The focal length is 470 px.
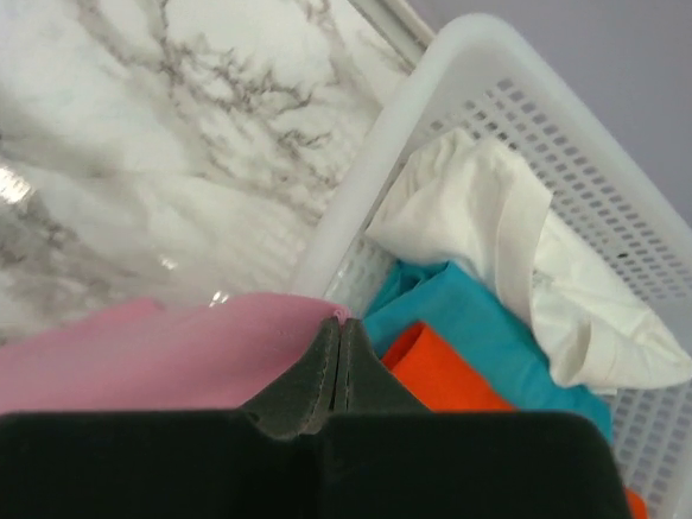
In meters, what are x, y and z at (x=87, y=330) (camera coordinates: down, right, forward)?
(0.037, -0.135, 0.246)

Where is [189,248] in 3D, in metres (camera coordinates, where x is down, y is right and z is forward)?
(-0.006, -0.091, 0.273)

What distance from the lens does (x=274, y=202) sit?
0.294 meters

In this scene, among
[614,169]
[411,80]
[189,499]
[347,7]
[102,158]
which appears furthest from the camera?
[347,7]

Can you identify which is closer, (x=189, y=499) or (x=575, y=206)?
(x=189, y=499)

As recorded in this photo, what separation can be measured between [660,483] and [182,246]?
0.380 m

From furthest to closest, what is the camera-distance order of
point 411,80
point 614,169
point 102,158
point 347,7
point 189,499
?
point 347,7 → point 614,169 → point 102,158 → point 411,80 → point 189,499

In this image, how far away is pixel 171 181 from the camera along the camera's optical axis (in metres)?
0.268

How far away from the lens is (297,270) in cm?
19.7

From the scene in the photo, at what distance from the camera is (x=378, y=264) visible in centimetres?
31.9

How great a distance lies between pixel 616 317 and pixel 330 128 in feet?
0.797

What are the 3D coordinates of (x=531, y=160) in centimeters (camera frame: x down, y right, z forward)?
(-6.4, 12.0, 29.8)

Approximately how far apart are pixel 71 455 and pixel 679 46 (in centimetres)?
31.9

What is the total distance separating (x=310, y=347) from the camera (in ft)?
0.386

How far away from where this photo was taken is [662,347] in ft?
1.101

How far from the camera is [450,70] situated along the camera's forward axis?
0.770ft

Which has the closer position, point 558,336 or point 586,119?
point 586,119

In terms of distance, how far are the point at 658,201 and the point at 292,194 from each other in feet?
0.771

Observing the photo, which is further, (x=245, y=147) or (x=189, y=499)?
(x=245, y=147)

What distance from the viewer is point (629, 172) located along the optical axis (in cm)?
27.9

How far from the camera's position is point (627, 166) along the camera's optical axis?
277mm

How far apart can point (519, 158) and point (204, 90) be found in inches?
7.13

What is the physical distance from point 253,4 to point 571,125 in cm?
20.1
